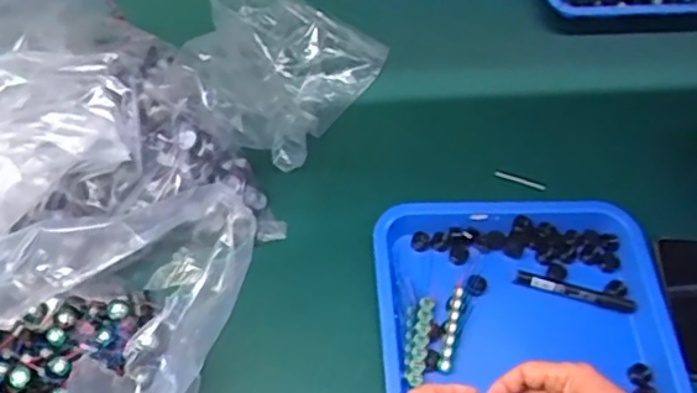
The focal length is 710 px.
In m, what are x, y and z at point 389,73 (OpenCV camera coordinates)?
(0.052, -0.155, 0.891)

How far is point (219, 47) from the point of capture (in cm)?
81.7

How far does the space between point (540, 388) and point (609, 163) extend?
1.438ft

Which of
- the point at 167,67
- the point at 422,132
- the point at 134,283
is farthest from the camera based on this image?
the point at 422,132

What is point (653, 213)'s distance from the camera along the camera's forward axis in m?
0.84

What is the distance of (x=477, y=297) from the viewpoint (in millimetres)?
754

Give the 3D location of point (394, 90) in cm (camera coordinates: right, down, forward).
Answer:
(5.8, -13.2, 88.4)

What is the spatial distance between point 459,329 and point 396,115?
29.0 centimetres

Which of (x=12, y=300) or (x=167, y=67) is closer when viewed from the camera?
(x=12, y=300)

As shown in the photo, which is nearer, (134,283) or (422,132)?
(134,283)

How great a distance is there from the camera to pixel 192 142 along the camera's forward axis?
72.9cm

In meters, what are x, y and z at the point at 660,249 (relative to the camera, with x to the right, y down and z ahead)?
(0.357, 0.060, 0.810)

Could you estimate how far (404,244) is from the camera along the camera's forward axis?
2.602 ft

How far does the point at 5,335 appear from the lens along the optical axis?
591 millimetres

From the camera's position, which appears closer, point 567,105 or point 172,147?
point 172,147

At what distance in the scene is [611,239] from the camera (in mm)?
808

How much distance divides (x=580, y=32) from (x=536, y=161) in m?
0.21

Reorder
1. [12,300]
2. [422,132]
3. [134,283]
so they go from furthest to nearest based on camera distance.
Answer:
[422,132]
[134,283]
[12,300]

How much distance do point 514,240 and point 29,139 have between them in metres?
0.51

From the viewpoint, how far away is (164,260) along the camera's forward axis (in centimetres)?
68.4

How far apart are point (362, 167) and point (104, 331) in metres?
0.37

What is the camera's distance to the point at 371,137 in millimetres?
876

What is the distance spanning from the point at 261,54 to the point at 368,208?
0.750 feet
